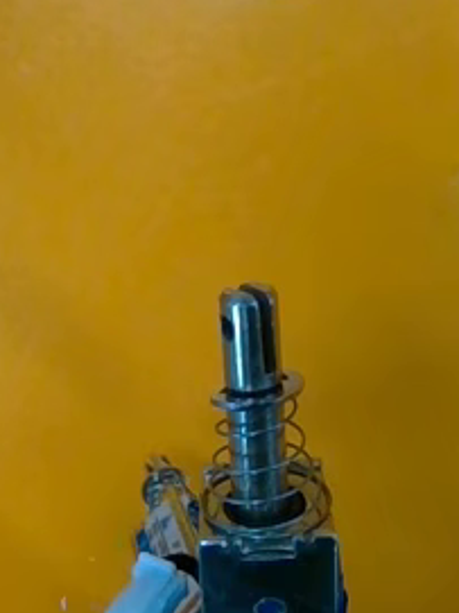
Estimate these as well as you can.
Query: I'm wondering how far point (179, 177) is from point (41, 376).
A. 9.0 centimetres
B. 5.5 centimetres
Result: B
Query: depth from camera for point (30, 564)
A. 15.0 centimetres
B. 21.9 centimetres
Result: B
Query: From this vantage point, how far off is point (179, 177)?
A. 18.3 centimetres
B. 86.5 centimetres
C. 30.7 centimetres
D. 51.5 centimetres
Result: A
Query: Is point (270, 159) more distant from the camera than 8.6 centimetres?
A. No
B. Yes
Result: B
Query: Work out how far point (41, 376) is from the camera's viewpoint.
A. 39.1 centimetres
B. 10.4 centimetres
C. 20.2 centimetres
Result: C
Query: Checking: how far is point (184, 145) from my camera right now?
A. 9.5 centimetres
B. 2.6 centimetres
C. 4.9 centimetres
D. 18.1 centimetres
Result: D
